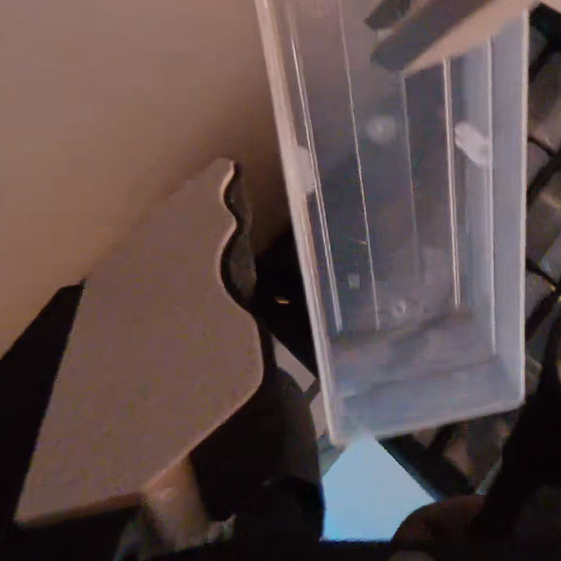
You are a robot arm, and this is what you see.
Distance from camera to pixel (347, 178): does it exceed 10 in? no
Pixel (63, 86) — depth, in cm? approximately 20.6 cm
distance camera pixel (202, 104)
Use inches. approximately 9.9 in
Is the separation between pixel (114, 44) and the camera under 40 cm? yes
